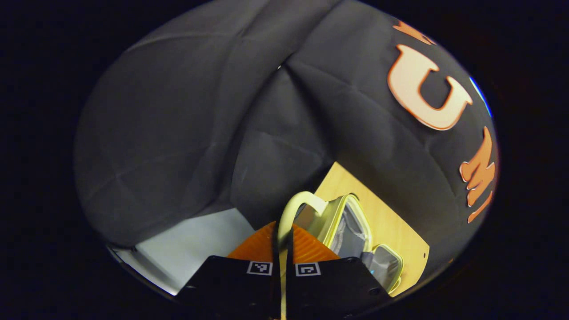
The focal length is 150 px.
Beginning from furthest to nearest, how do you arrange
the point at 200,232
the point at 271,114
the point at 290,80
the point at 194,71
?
the point at 200,232
the point at 271,114
the point at 290,80
the point at 194,71

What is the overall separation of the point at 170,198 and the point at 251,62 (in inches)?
25.53

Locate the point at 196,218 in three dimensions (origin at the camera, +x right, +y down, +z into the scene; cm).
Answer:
(-56.9, 41.1, 73.2)

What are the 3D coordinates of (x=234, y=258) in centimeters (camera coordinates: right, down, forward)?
(-3.3, 7.2, 7.0)

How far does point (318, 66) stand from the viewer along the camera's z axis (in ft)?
1.306

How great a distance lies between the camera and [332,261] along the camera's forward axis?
0.062 metres

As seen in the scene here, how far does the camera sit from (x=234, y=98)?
1.278ft

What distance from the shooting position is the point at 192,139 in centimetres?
38.0

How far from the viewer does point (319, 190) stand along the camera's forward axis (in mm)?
435

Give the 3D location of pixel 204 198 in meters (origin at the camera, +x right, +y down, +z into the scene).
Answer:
(-0.419, 0.214, 0.639)

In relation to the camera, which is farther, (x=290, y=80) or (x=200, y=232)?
(x=200, y=232)

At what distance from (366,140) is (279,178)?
453 millimetres

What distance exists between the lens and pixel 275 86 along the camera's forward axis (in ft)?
1.563

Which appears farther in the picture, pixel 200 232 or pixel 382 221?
pixel 200 232

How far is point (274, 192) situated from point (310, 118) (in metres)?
0.462

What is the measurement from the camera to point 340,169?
1.912 ft

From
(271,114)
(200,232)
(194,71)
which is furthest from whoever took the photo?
(200,232)

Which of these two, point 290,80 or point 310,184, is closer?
point 290,80

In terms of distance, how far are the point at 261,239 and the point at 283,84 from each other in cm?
55.9

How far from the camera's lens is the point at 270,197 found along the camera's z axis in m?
0.754

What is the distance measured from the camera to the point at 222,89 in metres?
0.331

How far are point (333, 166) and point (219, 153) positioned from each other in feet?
1.542

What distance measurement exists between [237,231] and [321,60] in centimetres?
110.6
